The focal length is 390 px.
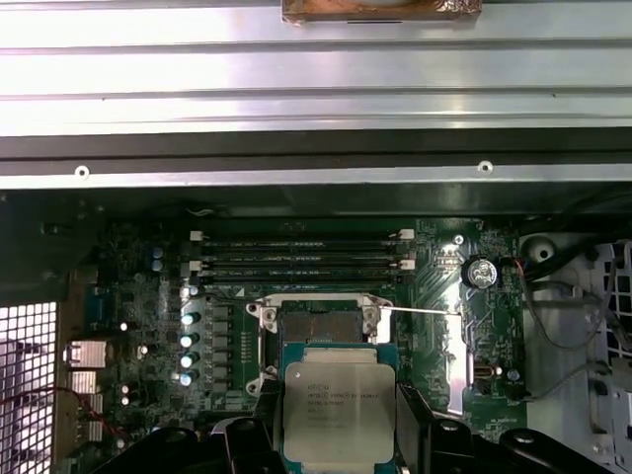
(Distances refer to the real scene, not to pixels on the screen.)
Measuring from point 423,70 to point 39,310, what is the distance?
0.315m

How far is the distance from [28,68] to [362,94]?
270 mm

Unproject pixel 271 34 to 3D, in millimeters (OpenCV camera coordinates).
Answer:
(-36, -167, 311)

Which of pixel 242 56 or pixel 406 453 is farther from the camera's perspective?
pixel 242 56

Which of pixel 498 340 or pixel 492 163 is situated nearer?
pixel 492 163

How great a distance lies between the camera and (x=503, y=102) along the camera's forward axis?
30.5 centimetres

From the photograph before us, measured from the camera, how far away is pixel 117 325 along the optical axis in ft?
0.906

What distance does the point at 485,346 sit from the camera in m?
0.272

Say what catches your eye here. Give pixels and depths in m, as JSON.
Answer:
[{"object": "thin metal lever", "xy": [406, 309], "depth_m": 0.272}, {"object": "cpu", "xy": [339, 406], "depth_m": 0.148}]

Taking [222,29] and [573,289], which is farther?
[222,29]

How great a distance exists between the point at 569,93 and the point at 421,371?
0.245m

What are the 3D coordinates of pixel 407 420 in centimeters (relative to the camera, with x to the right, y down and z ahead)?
(3.0, 5.8, 12.7)

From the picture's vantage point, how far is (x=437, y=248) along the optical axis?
0.278 m

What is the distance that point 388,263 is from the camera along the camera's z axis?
0.896ft

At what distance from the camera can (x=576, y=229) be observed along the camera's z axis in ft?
0.962

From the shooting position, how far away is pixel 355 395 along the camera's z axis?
148mm

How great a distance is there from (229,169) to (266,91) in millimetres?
199

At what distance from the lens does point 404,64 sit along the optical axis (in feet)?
1.014
